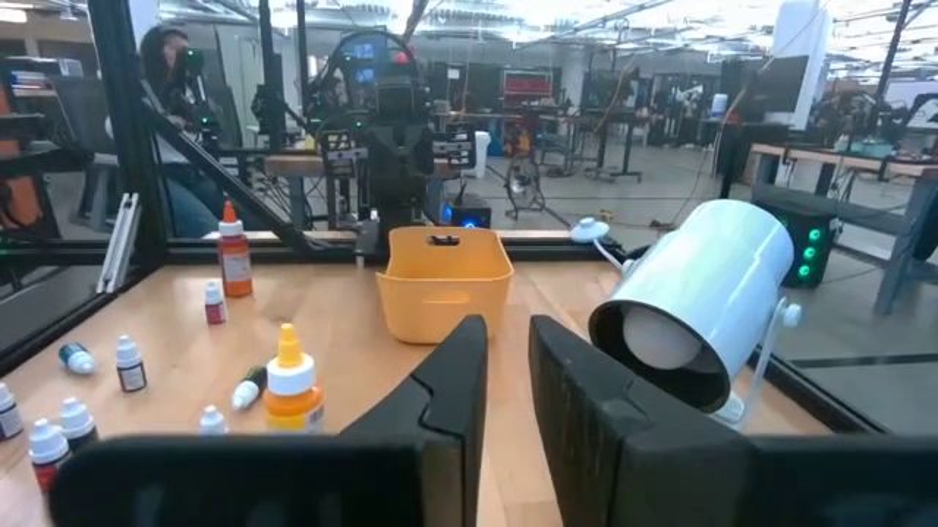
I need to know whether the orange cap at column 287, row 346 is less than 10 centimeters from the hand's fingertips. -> No
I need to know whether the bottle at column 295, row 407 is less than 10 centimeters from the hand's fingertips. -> No
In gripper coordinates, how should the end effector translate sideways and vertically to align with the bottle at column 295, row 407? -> Left by 11.0 centimeters / down by 12.0 centimeters
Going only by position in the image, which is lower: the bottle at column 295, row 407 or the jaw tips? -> The bottle at column 295, row 407
